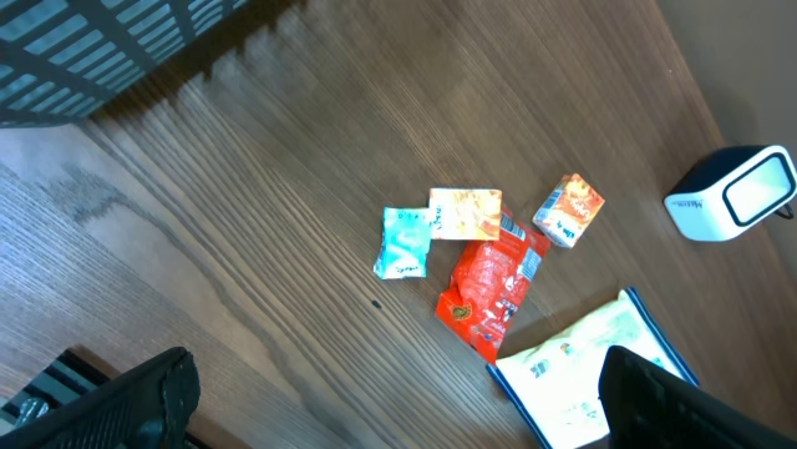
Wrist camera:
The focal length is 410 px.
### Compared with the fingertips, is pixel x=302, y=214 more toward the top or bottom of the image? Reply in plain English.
Pixel x=302, y=214 is nearer the top of the image than the fingertips.

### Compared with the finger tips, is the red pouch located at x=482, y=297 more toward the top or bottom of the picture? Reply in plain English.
The red pouch located at x=482, y=297 is closer to the top edge than the finger tips.

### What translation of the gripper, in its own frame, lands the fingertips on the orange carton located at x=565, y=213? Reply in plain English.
Move 19.3 centimetres right, 12.1 centimetres down and 35.5 centimetres forward.

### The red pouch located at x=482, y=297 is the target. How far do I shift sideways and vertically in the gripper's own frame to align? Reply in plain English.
To center the red pouch located at x=482, y=297 on the tool axis, the gripper moves 8.9 centimetres right and 18.6 centimetres down.

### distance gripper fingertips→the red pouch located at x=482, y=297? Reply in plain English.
Close to 34.9 centimetres.

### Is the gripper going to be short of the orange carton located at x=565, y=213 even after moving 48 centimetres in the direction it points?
no

